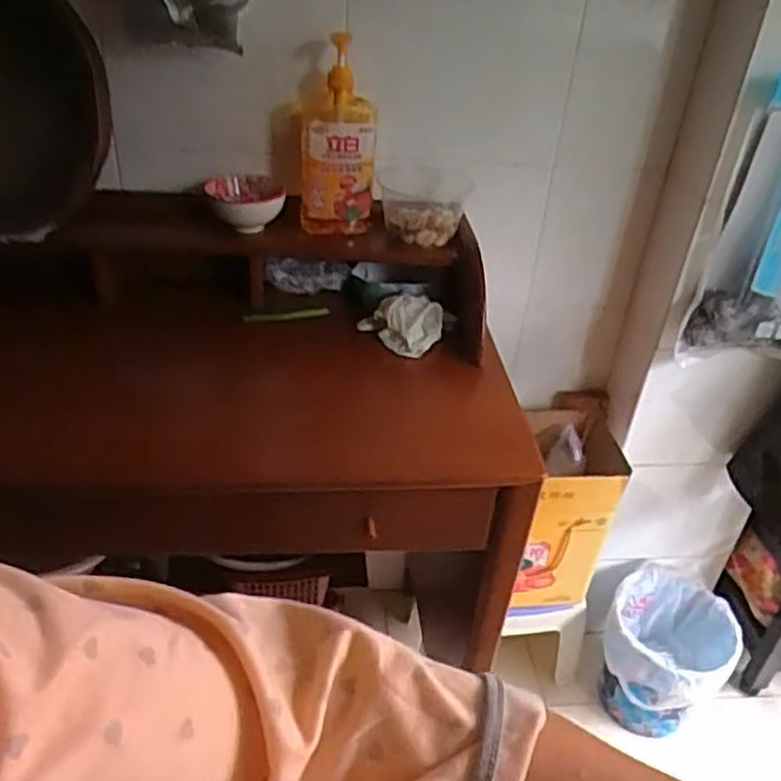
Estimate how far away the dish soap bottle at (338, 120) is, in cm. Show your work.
Edges: (338, 30), (338, 233)
Actual size ≈ 27.7 cm
Size in pixels = 233 - 30 = 203 px
Focal length ≈ 740 px
Depth = focal length * actual size / size in pixels = 740 * 27.7 / 203 = 101.0 cm
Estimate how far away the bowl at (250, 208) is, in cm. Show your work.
Edges: (204, 193), (286, 193)
Actual size ≈ 11.7 cm
Size in pixels = 286 - 204 = 82 px
Depth = focal length * actual size / size in pixels = 740 * 11.7 / 82 = 105.6 cm
